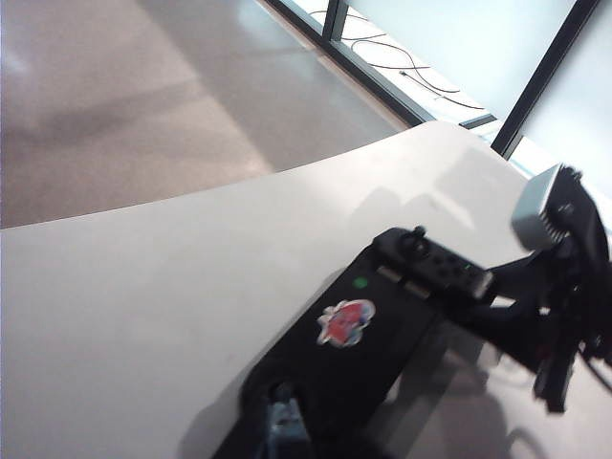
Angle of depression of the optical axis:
47 degrees
